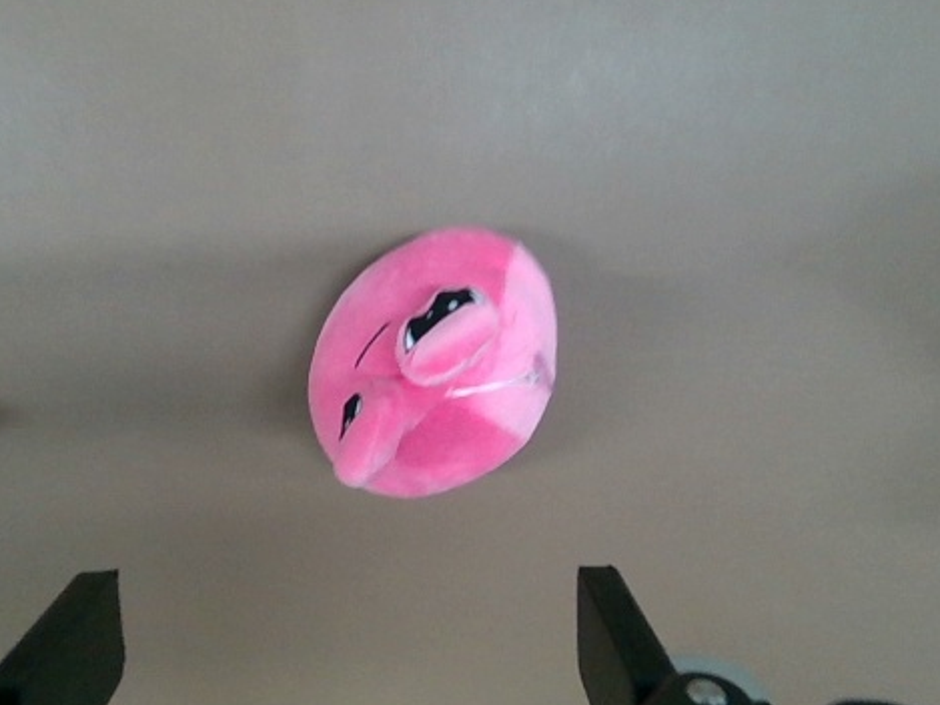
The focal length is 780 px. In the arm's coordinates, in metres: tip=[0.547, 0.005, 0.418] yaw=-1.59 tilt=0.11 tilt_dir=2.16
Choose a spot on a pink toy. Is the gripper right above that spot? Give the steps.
Pink toy: pixel (433, 359)
Going straight down, the gripper lands at: (422, 318)
Gap right in the picture ≈ 0.007 m
Gap up in the picture ≈ -0.018 m
Picture right, in the arm's axes = (cos(yaw), sin(yaw)) = (cos(-1.59), sin(-1.59)) = (-0.019, -1.000)
Picture up, in the arm's axes = (-sin(yaw), cos(yaw)) = (1.000, -0.019)
Move = gap right × picture right + gap up × picture up = 0.007 × (-0.019, -1.000) + (-0.018) × (1.000, -0.019) = (-0.018, -0.007) m
Goal = tip + move = (0.547, 0.005) + (-0.018, -0.007) = (0.529, -0.002) m
Length of the move = √((-0.018)² + (-0.007)²) = 0.019 m
Lined up (within 0.02 m)? 0.019 < 0.02, so yes
